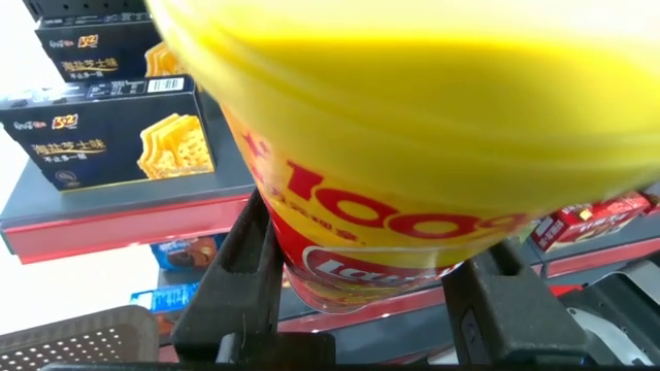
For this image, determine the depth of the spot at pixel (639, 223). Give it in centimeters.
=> 87 centimeters.
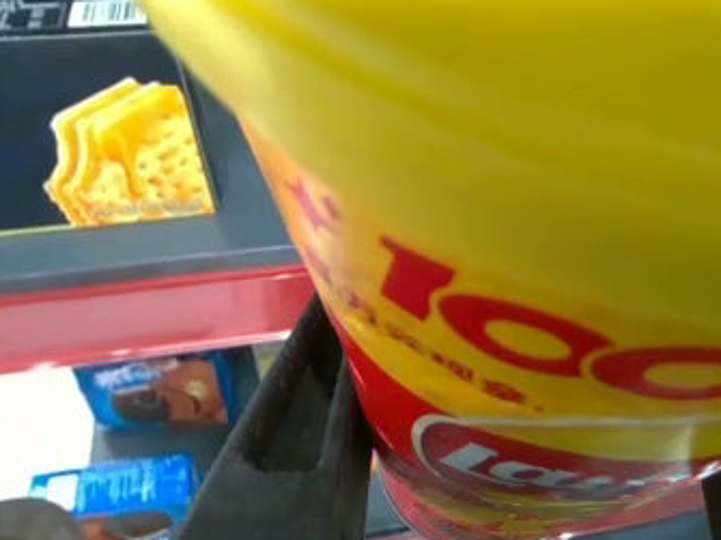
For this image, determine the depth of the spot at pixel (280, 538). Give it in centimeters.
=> 7 centimeters.
